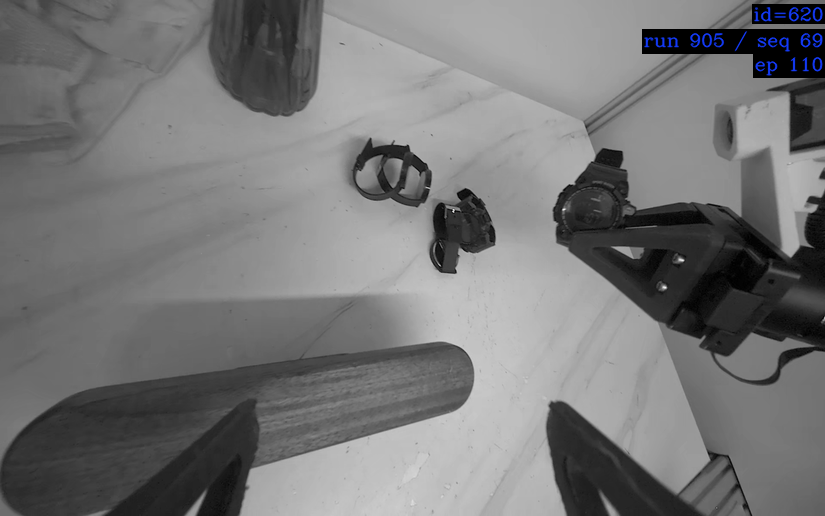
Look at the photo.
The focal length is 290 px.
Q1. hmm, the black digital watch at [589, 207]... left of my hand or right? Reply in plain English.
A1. That's right.

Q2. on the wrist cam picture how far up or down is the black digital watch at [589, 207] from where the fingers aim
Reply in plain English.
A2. I'd say 1.7 cm up.

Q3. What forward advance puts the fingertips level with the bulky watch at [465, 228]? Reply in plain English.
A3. 28.5 cm in the pointing direction.

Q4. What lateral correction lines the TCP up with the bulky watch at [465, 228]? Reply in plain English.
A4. 7.7 cm to the right.

